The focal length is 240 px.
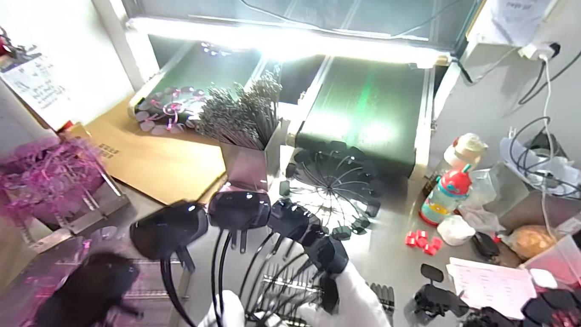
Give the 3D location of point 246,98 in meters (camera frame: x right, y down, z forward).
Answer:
(-0.109, -0.164, 0.614)

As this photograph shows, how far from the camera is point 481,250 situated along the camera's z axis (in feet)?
2.350

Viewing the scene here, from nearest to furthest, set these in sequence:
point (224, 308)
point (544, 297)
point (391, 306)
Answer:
point (224, 308) < point (391, 306) < point (544, 297)

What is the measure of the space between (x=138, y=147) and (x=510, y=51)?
1.364 m

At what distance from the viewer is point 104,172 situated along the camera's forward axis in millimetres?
816

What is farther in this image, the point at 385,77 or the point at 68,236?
the point at 385,77

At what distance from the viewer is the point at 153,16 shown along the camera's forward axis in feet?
3.605

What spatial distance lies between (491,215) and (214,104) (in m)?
0.841

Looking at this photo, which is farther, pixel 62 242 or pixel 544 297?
pixel 62 242

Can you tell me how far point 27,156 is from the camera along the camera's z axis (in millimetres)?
733

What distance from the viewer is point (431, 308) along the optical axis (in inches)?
21.72

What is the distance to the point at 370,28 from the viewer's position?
1.521 meters

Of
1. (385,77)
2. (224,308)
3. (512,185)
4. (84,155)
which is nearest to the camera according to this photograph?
(224,308)

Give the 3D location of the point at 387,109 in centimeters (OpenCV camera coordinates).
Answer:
(37.1, -20.5, 93.4)

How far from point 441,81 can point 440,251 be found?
656mm

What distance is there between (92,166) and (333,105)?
86.2cm

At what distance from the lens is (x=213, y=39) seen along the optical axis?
1355 mm

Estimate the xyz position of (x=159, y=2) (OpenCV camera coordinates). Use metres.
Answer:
(-0.585, -0.718, 1.094)

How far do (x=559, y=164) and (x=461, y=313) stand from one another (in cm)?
49.2

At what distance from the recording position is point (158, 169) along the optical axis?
1.003 meters

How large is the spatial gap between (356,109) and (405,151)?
25.3 centimetres

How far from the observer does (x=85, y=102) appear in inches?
36.71
